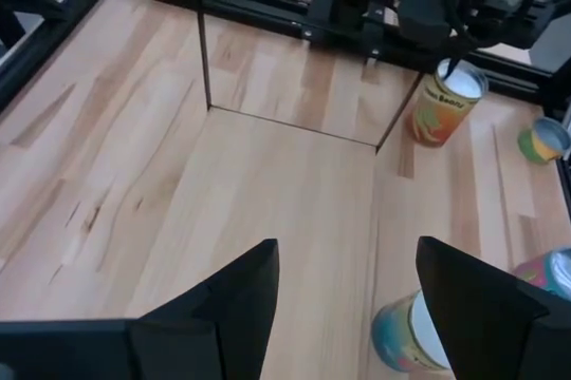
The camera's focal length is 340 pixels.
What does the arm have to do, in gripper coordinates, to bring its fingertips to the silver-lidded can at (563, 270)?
0.252 m right; 0.146 m down; 0.216 m forward
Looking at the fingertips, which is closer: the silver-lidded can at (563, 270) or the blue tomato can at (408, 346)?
the blue tomato can
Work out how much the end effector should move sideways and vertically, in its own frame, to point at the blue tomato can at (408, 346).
0.063 m right; 0.153 m down
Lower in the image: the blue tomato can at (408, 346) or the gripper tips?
the blue tomato can at (408, 346)
